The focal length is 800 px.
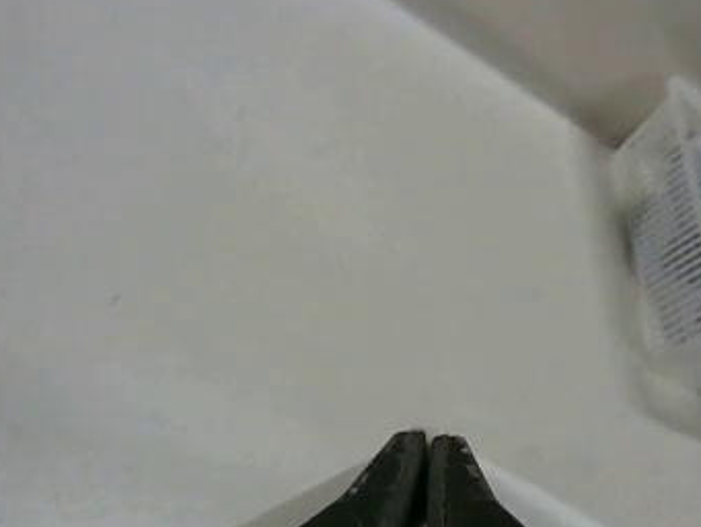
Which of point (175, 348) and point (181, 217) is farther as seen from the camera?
point (181, 217)

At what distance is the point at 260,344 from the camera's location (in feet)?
1.609

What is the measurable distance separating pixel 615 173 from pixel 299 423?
56.0cm

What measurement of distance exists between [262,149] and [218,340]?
148mm

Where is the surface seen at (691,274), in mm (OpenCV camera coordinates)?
(331, 9, 750)

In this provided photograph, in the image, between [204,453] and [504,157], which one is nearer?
[204,453]

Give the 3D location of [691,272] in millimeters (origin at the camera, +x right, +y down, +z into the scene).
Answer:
(332, 7, 751)

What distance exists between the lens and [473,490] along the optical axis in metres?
0.106

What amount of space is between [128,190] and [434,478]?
397 mm

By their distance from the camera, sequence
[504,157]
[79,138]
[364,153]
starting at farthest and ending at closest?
[504,157] → [364,153] → [79,138]

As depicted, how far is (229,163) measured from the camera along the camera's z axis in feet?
1.759

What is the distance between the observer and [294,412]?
484 millimetres

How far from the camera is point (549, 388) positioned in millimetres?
658

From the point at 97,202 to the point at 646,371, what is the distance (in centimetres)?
55.2

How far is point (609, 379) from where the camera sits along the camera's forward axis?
72.5 cm

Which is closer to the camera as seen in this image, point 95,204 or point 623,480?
point 95,204

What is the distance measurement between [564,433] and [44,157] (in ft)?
1.429

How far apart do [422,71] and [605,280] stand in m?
0.274

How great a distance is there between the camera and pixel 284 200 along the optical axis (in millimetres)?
553

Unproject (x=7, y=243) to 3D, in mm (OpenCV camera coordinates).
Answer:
(-168, -8, 421)

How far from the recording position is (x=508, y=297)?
26.47 inches

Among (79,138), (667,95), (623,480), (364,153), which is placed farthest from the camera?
(667,95)

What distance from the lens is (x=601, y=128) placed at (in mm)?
902
